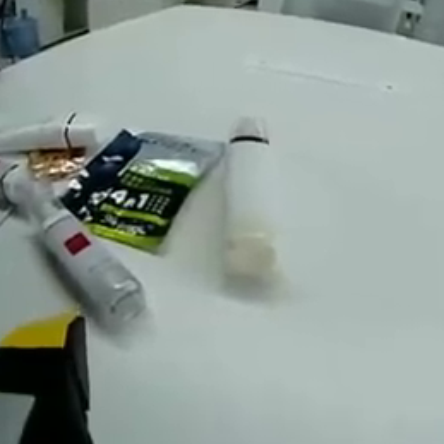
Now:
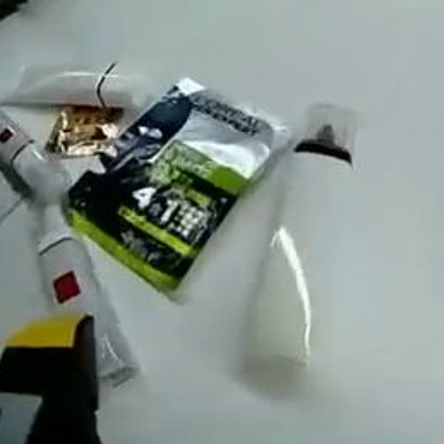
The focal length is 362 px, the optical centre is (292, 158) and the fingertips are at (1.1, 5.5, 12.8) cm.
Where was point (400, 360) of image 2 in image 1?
[344, 261]
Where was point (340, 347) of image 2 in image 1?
[293, 257]
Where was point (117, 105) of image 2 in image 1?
[80, 144]
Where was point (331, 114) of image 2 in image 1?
[251, 121]
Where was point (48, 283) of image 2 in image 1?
[57, 248]
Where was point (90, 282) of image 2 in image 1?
[96, 238]
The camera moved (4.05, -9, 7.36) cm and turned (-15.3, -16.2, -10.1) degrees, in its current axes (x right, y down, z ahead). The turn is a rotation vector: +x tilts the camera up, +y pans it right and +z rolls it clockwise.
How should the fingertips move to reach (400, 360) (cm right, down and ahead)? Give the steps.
Match in image 1: (344, 261)
Lens distortion: too large to triangulate
Depth by eye ≈ 17.1 cm
Right of the camera ≈ 6.0 cm
Down from the camera ≈ 11.2 cm
From the fingertips = (right, down, depth) − fingertips = (6.0, 11.2, 17.1) − (1.1, 5.5, 12.8) = (4.9, 5.7, 4.3) cm
Is that point where the fingertips would close? no
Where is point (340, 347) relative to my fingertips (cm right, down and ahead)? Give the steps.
Match in image 1: (293, 257)
Lens distortion: too large to triangulate
Depth by eye ≈ 17.5 cm
Right of the camera ≈ 2.6 cm
Down from the camera ≈ 10.2 cm
From the fingertips = (right, down, depth) − fingertips = (2.6, 10.2, 17.5) − (1.1, 5.5, 12.8) = (1.5, 4.7, 4.7) cm
Is that point where the fingertips would close? no
